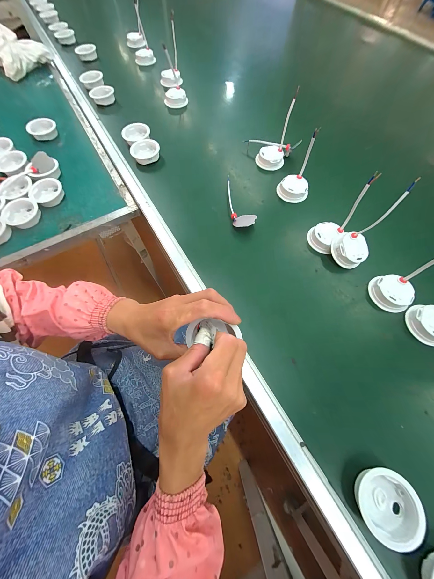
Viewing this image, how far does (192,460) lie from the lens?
205mm

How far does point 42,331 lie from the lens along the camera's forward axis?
30.1 centimetres

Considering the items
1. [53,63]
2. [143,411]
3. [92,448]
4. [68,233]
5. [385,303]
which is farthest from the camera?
[53,63]

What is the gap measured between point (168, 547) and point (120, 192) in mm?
594

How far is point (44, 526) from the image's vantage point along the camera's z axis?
6.29 inches

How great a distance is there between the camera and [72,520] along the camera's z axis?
172mm

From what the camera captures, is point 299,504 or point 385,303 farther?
point 299,504

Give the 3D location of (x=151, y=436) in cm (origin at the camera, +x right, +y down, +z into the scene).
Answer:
(-10.5, 23.6, 32.7)

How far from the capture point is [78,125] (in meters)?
0.602

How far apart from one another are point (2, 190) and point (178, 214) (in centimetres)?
41.0

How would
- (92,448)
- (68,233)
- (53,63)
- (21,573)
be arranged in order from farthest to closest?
(53,63) → (68,233) → (92,448) → (21,573)

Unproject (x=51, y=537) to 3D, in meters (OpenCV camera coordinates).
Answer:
(-0.128, 0.192, 0.157)

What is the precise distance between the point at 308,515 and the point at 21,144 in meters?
1.411

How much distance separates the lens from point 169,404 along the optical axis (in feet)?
0.645

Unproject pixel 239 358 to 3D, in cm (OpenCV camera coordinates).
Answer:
(2.3, 7.2, 21.0)

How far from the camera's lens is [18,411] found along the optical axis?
189mm

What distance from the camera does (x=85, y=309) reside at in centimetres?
27.5

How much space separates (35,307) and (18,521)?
0.753ft

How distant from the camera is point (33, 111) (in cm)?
62.7

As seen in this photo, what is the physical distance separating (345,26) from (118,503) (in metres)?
1.831

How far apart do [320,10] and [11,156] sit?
1.564 m

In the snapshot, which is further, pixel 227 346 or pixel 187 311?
pixel 187 311

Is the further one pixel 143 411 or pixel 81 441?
pixel 143 411
